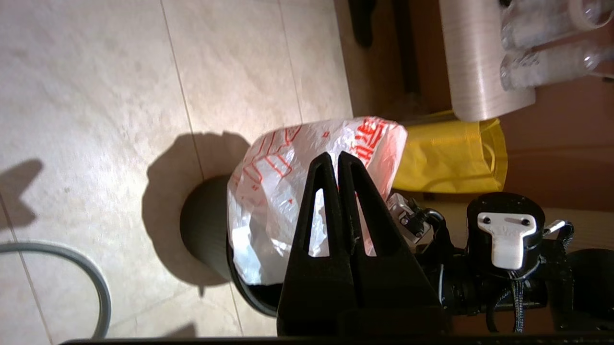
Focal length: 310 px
[INFO] pixel x=592, y=17 depth value (cm): 60.4
[INFO] depth to pixel x=489, y=169 (cm): 72.4
[INFO] est. distance pixel x=236, y=49 to pixel x=489, y=169 (cm): 64.4
[INFO] pixel x=596, y=60 vs pixel x=81, y=320 farther: pixel x=596, y=60
[INFO] sensor-to-pixel x=188, y=201 distance (cm): 62.1
[INFO] pixel x=332, y=35 vs pixel x=236, y=49 farther: pixel x=332, y=35
